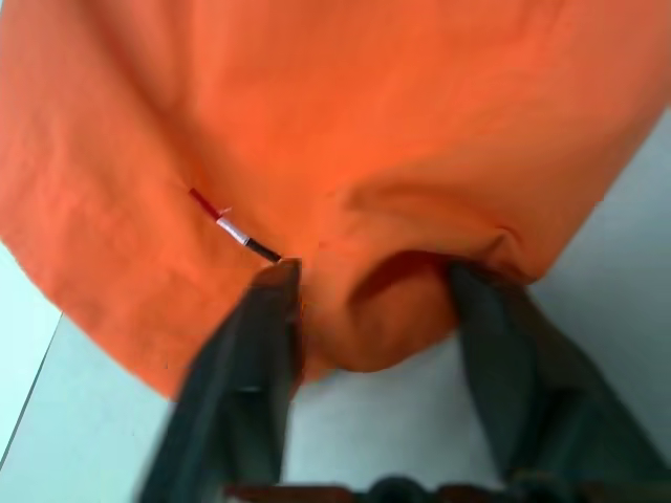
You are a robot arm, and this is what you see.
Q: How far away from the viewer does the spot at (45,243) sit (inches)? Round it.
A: 5 in
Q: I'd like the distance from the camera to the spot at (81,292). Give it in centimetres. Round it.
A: 12 cm
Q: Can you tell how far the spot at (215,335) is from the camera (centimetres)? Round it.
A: 7 cm
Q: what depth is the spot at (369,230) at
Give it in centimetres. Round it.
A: 8 cm
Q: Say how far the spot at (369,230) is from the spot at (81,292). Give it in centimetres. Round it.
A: 9 cm
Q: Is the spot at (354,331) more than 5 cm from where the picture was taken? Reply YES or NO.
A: YES
